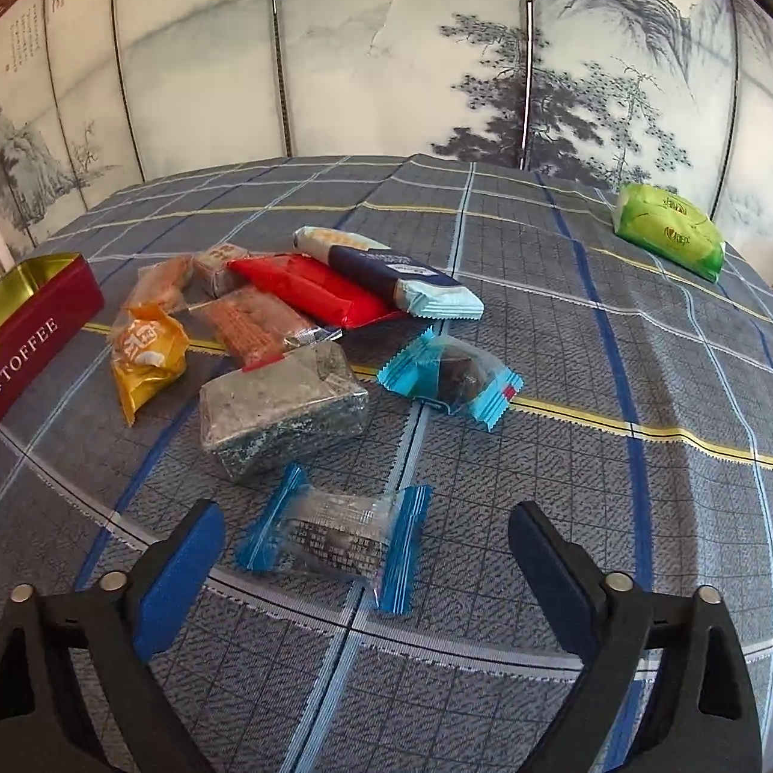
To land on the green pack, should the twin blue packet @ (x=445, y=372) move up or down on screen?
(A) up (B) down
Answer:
(A) up
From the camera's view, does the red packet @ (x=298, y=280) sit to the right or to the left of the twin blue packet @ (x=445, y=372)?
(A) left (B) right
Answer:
(A) left
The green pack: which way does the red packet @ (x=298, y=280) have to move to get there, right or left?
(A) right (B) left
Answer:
(A) right
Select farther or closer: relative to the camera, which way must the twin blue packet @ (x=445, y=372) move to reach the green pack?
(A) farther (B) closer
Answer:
(A) farther
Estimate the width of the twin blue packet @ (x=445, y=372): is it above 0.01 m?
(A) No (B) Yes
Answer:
(B) Yes
